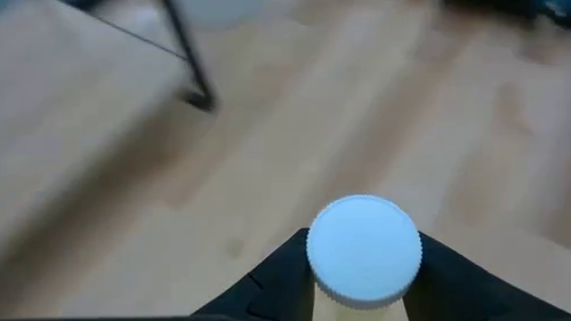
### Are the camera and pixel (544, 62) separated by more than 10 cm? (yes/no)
yes

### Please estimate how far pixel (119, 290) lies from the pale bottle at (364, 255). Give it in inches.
I'd say 8.4 in.

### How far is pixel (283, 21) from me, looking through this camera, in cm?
The depth is 38.2 cm.

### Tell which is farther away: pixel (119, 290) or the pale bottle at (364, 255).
I think pixel (119, 290).

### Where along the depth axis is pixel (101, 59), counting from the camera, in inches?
About 11.9 in from the camera.

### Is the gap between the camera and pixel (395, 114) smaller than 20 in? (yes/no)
yes

